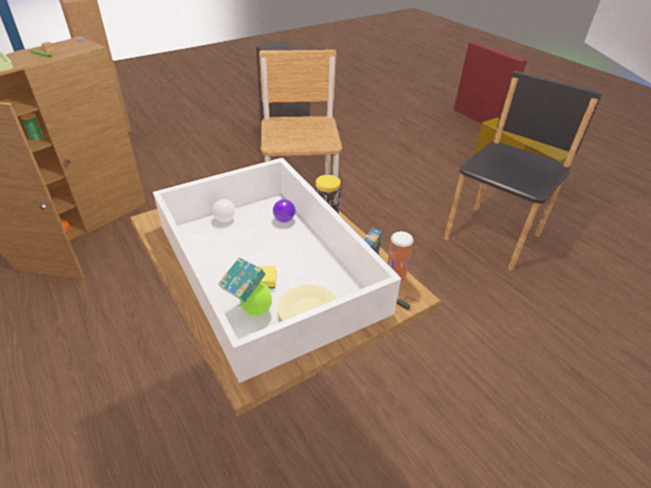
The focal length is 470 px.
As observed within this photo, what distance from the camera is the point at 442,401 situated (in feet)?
6.254

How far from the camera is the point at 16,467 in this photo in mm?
1632

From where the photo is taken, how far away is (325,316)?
0.987 metres

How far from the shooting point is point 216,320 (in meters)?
0.984

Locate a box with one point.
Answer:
(241,279)

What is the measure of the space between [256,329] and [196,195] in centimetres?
48.3

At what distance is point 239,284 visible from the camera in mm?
1044

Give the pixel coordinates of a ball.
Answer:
(284, 210)

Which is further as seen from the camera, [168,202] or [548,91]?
[548,91]

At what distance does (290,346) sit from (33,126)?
2015mm

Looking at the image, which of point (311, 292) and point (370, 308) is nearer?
point (370, 308)

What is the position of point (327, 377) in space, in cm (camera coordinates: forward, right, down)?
(197.0, 1.0, 56.3)

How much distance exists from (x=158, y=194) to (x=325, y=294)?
1.800ft

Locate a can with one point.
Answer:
(400,254)

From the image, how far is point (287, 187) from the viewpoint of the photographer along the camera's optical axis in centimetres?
144.4

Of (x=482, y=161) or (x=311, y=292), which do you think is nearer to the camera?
(x=311, y=292)

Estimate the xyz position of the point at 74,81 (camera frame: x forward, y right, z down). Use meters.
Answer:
(2.210, -1.216, -0.784)

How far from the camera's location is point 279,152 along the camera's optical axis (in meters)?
2.495

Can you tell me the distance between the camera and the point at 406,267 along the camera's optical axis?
1.180 m

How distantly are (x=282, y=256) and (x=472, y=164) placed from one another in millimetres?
1532
